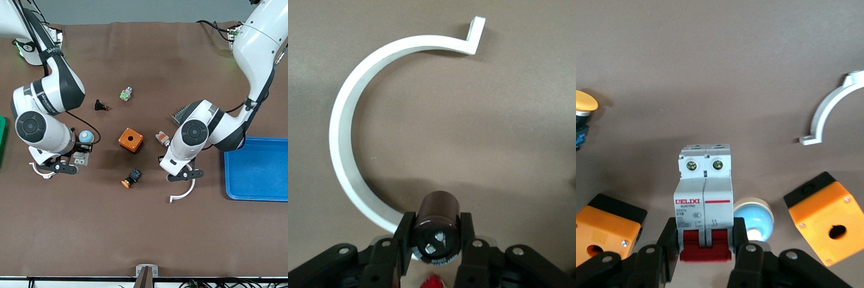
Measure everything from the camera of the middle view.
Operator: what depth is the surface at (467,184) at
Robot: The camera is 206 millimeters from the surface at (467,184).
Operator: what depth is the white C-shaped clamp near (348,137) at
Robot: The camera is 192 millimeters from the white C-shaped clamp near (348,137).
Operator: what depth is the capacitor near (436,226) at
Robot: The camera is 129 millimeters from the capacitor near (436,226).
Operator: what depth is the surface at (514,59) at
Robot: The camera is 184 millimeters from the surface at (514,59).
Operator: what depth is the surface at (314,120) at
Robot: The camera is 199 millimeters from the surface at (314,120).
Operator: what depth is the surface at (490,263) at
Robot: The camera is 105 millimeters from the surface at (490,263).
